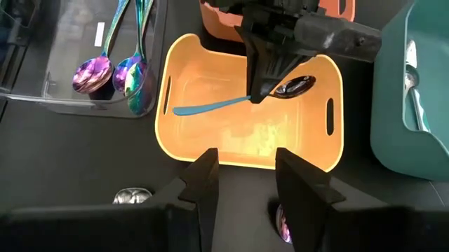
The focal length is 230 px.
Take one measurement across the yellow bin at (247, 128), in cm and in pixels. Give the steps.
Physical size ≈ 20.4 cm
Edge pixels: (159, 94), (342, 112)
Size in pixels = √((342 − 159)² + (112 − 94)²) = 184 px
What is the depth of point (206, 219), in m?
0.073
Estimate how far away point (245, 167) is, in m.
0.311
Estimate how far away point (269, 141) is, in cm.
31.7
